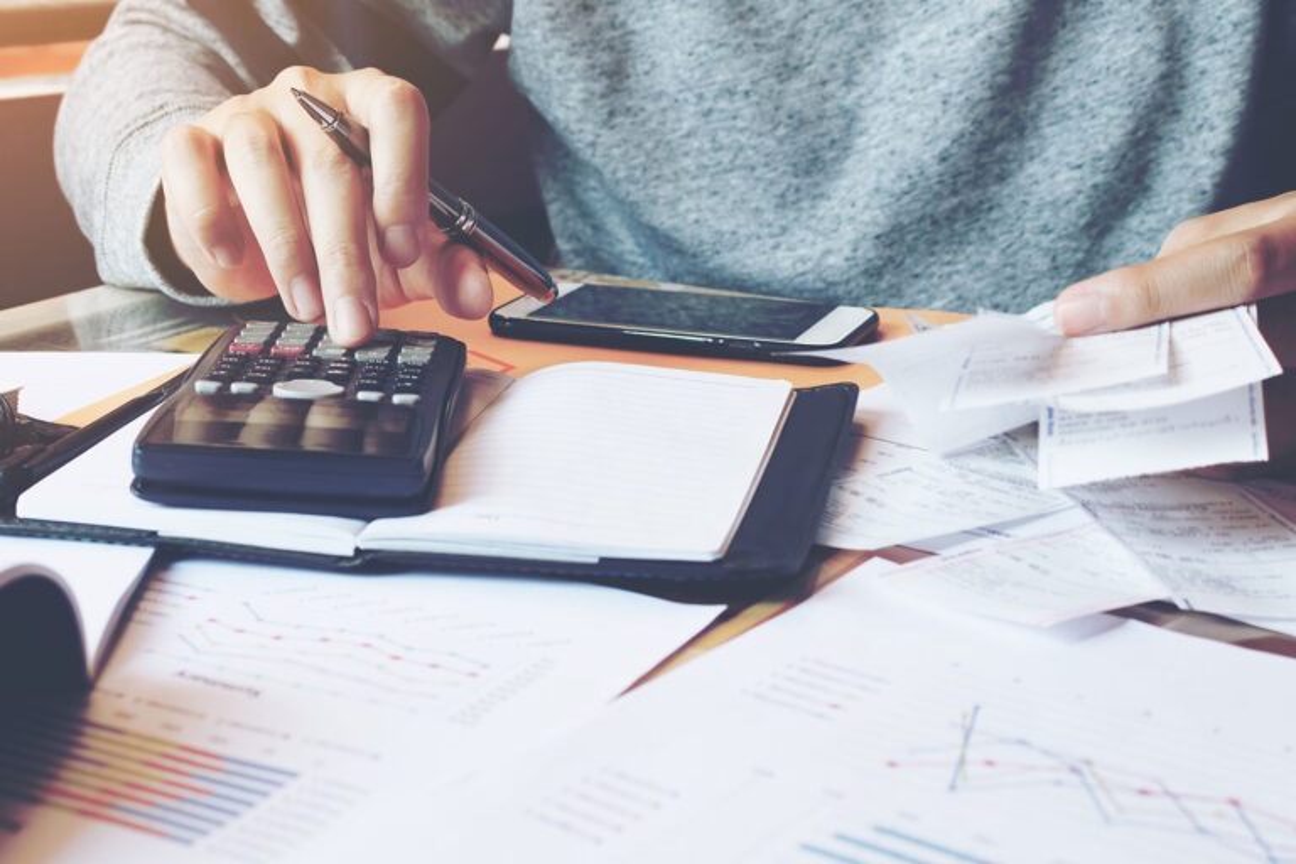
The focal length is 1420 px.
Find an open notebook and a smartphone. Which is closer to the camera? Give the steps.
Open notebook: at (550, 485), depth ≈ 39.7 cm
Smartphone: at (685, 323), depth ≈ 56.6 cm
Comparison: 39.7 < 56.6
Closer: open notebook
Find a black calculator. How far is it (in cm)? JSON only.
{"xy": [304, 422], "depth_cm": 40.5}
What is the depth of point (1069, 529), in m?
0.405
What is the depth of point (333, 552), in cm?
38.2
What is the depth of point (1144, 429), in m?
0.403
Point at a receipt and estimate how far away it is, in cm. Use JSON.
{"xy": [1035, 574], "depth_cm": 37.9}
